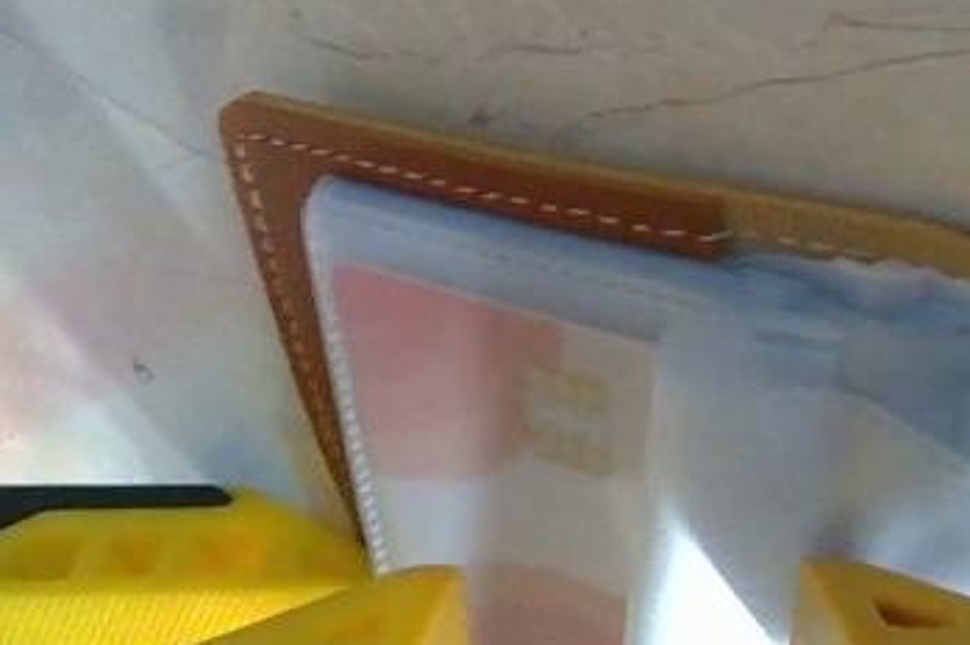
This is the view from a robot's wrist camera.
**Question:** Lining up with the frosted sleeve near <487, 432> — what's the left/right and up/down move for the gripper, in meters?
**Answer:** left 0.014, up 0.006

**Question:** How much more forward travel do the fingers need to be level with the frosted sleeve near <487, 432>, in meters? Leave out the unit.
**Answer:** 0.018

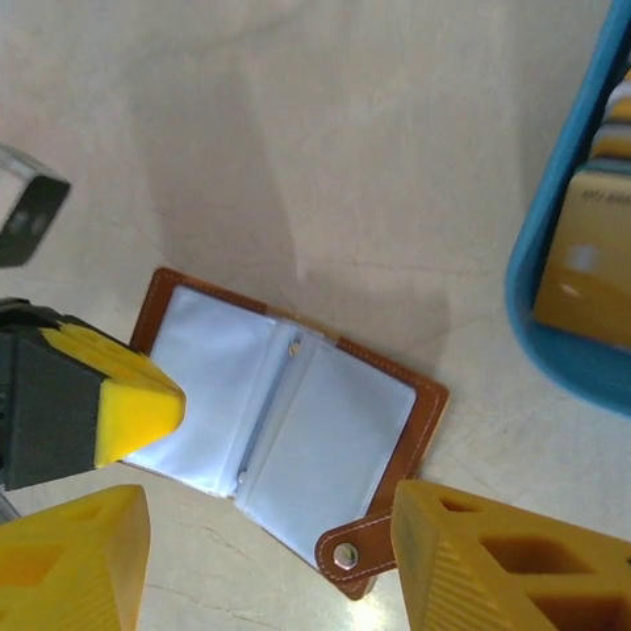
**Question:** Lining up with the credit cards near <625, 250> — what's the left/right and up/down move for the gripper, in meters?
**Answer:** right 0.118, up 0.018

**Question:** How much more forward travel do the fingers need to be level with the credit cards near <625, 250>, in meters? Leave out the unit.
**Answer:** 0.094

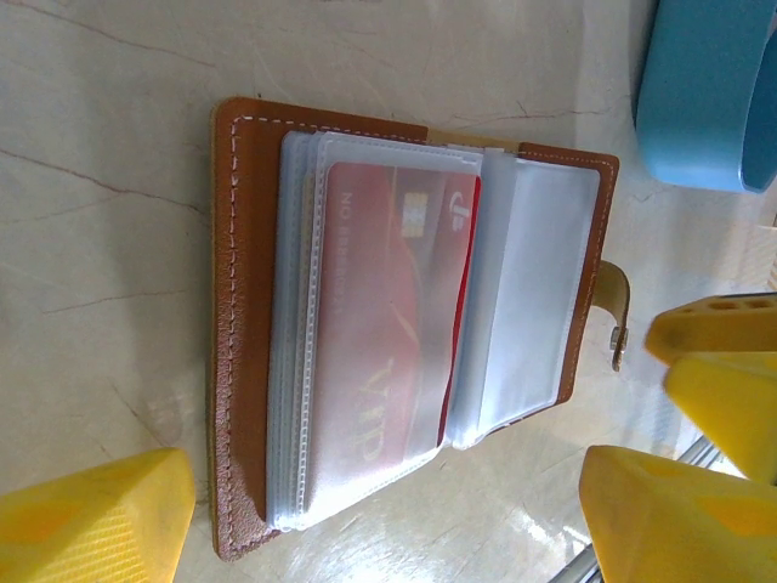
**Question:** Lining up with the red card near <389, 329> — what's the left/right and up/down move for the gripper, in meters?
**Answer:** right 0.001, up 0.011

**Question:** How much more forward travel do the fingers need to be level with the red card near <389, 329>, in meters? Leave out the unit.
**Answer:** 0.036

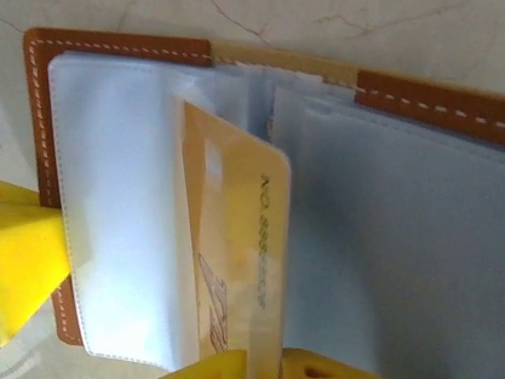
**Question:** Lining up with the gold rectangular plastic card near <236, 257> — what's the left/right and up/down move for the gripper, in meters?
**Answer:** left 0.005, up 0.025

